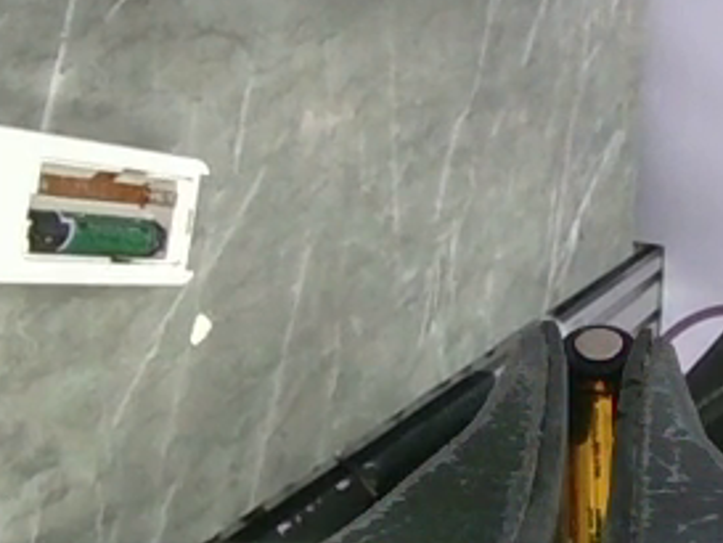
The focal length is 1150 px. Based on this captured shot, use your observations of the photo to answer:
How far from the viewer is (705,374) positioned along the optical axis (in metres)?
0.180

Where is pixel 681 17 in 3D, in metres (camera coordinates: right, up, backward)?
(0.214, 0.172, -0.742)

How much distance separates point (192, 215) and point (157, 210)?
0.015m

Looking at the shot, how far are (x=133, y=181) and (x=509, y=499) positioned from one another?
236 millimetres

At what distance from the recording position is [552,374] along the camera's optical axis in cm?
12.2

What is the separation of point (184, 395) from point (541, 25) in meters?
0.282

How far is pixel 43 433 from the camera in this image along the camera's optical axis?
0.332 metres

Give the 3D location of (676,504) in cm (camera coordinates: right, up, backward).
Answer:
(2.4, -1.8, -8.6)

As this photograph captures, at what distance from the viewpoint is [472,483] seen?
0.310 feet

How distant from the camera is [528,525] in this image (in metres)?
0.084

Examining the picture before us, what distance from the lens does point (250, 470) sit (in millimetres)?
413

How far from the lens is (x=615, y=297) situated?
720 millimetres

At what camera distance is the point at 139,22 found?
13.22 inches

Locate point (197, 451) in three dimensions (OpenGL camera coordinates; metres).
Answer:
(-0.048, -0.056, -0.387)

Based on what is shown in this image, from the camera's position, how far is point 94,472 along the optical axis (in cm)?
34.9
